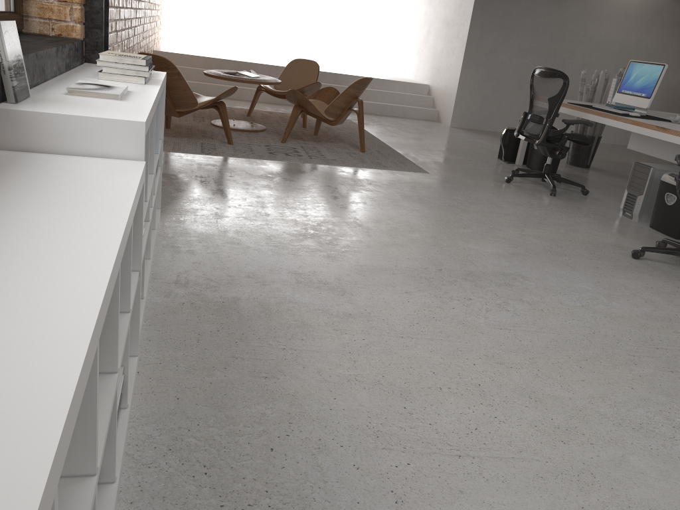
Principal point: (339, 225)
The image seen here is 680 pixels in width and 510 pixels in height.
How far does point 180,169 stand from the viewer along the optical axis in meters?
4.41

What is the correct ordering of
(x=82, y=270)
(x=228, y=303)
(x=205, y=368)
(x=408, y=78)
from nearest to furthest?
(x=82, y=270), (x=205, y=368), (x=228, y=303), (x=408, y=78)

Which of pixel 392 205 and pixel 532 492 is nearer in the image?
pixel 532 492

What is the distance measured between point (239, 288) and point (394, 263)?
92cm

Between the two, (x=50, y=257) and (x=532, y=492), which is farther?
(x=532, y=492)

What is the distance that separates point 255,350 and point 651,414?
56.2 inches

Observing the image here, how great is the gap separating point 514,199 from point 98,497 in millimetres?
4231

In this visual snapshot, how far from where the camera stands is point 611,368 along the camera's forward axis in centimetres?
236

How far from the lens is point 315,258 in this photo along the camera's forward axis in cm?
305

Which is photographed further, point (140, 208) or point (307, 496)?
point (140, 208)

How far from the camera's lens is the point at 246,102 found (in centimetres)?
846

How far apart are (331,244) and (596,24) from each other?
7671 millimetres

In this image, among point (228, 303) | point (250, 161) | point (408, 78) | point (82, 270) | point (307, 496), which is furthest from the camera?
point (408, 78)

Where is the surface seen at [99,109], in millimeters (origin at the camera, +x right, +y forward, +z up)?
(-738, 1804, 356)

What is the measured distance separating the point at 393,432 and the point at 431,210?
2642 millimetres

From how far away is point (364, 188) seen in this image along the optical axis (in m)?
4.62

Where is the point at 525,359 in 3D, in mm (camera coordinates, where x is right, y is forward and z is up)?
(737, 2335, -534)

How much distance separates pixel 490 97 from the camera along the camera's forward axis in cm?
902

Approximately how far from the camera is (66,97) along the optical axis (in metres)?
1.92

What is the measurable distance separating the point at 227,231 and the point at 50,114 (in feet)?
5.45

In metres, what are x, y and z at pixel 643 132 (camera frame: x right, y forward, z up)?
(2.48, 4.81, 0.76)

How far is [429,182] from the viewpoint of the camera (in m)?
5.15

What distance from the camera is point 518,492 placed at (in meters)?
1.61
